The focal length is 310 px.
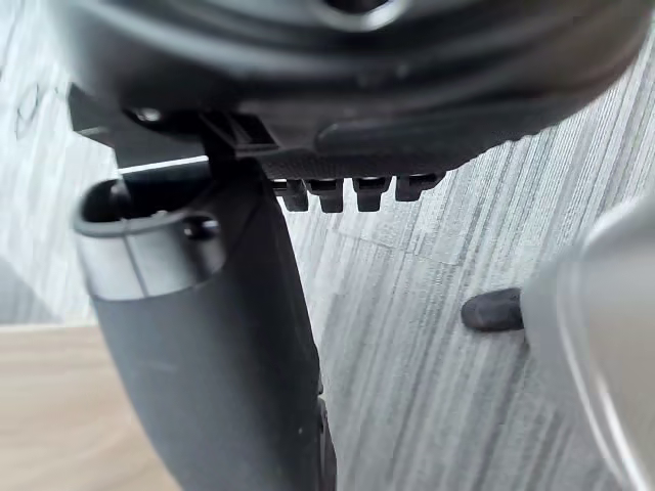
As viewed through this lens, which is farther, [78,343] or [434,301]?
[434,301]

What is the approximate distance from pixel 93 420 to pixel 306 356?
0.412 m

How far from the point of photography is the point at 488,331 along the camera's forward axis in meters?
0.542

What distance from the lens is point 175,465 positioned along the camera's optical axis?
0.066 metres

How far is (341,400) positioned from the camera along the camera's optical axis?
26.28 inches

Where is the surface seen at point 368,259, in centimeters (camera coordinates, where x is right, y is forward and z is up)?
(7.5, 66.9, -2.0)

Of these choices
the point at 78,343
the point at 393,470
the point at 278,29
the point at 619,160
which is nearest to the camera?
the point at 278,29

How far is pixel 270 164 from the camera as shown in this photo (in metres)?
0.074

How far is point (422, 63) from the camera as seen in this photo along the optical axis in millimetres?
47

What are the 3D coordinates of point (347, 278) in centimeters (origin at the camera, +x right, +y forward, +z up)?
(2.9, 69.0, -6.4)

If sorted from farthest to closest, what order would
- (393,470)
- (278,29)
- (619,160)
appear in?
(393,470), (619,160), (278,29)

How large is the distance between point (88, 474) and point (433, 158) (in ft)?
1.598

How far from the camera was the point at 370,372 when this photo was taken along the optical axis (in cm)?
64.0

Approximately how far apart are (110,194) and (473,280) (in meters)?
0.589

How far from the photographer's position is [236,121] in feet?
0.182

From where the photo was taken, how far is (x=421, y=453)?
57.8 centimetres

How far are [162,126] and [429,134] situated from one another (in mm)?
49

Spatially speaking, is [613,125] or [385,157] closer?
[385,157]

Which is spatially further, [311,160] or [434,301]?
[434,301]

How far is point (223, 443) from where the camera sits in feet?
0.204

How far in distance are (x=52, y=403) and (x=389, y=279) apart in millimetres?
529

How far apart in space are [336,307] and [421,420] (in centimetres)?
27.5

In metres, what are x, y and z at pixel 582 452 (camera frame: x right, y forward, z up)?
(0.380, 0.465, -0.311)
